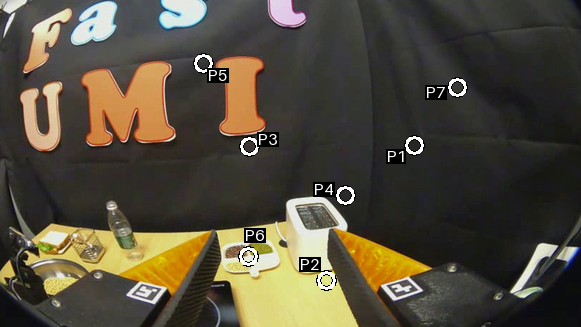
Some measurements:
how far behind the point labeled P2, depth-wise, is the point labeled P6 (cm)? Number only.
9.0
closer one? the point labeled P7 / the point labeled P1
point labeled P7
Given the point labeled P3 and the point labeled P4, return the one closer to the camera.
point labeled P3
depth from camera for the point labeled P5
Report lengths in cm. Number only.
65.3
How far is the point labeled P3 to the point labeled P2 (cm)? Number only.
52.7
